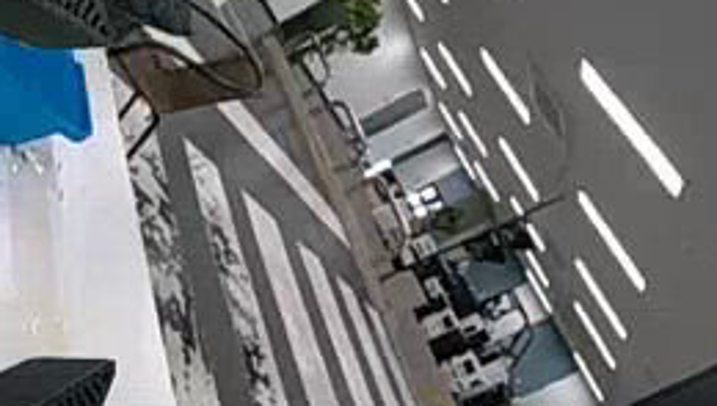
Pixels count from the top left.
> How far away does pixel (89, 169) sit from the point where this was shot?
A: 1.17m
B: 0.67m
B
> how much behind pixel (70, 164) is pixel (671, 133)
A: 3.44m
B: 1.58m
A
> Estimate how far from the lens pixel (533, 319) is.
A: 6.41m
B: 10.57m
B
> Camera-to-pixel (690, 67) range?
A: 3.44m
B: 5.07m
C: 7.48m
A
> What's the camera depth reading for pixel (459, 363)?
A: 9.42m
B: 91.94m
C: 20.14m
D: 43.03m
A
> I want to know how far pixel (602, 4) is from the camera.
A: 14.09m
B: 2.20m
C: 4.08m
D: 7.58m
C
> How far from pixel (533, 319) is pixel (690, 67)?
A: 4.10m
B: 7.73m
C: 2.17m
B
> How far does pixel (70, 164) sit from pixel (602, 4)?
A: 2.73m
B: 1.18m
C: 1.80m
D: 4.16m
D
